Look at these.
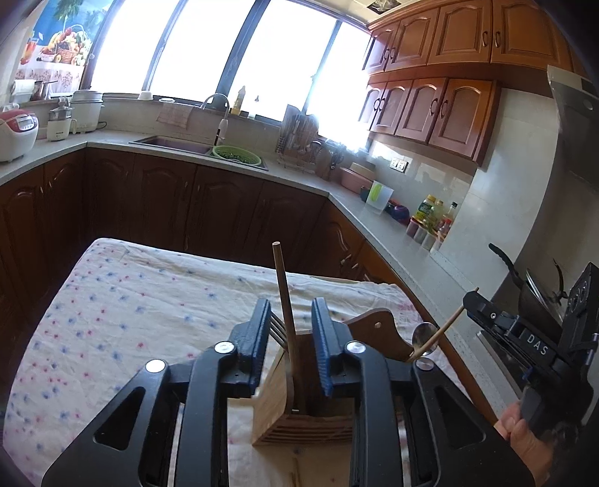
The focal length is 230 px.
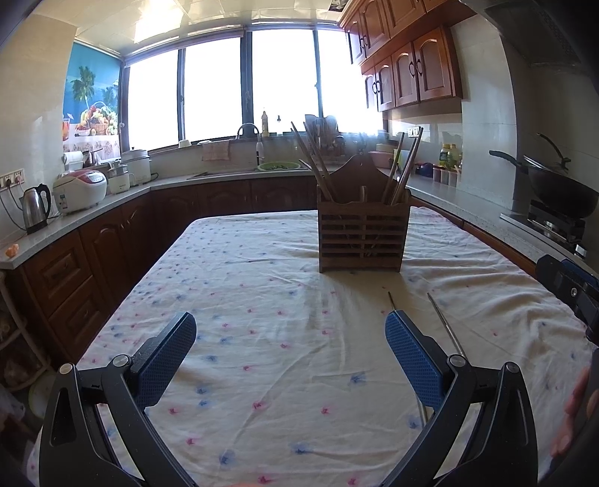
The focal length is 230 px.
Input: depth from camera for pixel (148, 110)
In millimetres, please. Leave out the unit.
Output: 1704
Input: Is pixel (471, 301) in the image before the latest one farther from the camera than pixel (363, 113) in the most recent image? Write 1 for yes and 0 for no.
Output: 0
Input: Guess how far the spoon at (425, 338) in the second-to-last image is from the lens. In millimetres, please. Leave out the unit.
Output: 194
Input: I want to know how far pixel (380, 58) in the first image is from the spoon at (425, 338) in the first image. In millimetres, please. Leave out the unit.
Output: 1742
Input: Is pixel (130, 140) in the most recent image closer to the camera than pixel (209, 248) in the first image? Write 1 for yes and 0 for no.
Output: 0
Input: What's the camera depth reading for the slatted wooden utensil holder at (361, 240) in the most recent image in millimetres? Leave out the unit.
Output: 345
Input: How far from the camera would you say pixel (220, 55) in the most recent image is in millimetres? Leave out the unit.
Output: 1576
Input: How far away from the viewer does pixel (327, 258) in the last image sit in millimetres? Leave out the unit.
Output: 365
